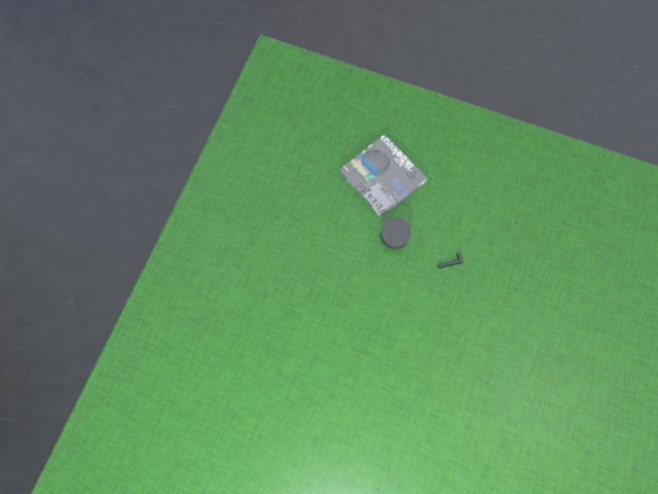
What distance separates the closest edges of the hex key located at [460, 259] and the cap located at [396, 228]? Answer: 2.1 inches
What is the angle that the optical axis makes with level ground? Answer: 73°
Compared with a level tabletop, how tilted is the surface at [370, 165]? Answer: 1°
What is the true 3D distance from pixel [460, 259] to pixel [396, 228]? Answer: 4.2 inches
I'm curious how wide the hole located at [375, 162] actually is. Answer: 1.8 inches
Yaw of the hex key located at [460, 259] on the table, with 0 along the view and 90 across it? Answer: 77°
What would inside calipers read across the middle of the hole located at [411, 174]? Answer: 0.7 inches
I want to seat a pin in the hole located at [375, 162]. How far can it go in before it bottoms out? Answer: 0.3 inches
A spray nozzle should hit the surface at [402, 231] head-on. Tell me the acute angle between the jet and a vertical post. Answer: 0°
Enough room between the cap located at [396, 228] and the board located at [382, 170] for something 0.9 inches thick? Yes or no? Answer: no
